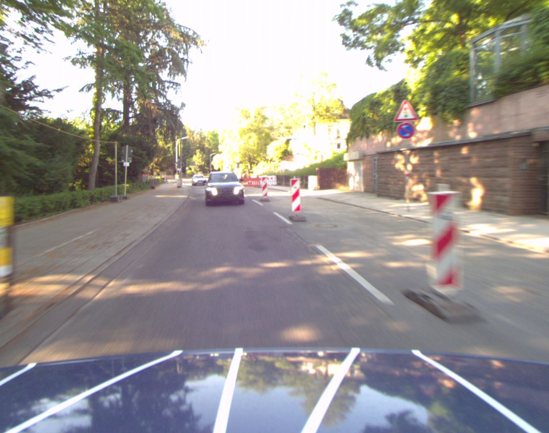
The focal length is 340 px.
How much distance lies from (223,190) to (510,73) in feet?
36.7

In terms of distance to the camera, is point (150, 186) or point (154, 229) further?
point (150, 186)

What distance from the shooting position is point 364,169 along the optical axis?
2231 cm

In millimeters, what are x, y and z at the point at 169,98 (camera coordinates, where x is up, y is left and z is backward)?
(11067, 9995, -30461)

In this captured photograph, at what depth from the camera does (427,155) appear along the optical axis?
14.2m

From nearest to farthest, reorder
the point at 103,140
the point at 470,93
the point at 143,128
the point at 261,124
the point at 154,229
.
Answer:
the point at 154,229
the point at 470,93
the point at 103,140
the point at 143,128
the point at 261,124

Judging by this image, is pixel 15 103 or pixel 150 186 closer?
pixel 15 103

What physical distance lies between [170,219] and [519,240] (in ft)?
32.1

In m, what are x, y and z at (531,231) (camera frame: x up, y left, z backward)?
(-0.30, -6.13, -9.15)

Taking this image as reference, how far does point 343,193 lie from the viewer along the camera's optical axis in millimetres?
23203

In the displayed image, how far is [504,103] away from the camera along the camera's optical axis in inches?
441

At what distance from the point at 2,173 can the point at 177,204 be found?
27.2 feet

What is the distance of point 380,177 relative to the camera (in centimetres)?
1793

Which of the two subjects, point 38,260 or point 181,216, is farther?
point 181,216

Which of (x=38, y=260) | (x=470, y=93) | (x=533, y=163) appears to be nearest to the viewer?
(x=38, y=260)

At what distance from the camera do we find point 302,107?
176 feet

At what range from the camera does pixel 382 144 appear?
19.2 meters

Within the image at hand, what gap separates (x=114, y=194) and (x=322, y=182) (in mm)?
15094

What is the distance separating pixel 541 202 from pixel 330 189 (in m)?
16.4

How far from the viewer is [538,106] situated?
1013cm

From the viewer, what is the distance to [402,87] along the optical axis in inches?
678

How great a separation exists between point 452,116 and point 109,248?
40.8ft

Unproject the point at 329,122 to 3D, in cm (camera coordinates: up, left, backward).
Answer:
(1688, -948, -6138)
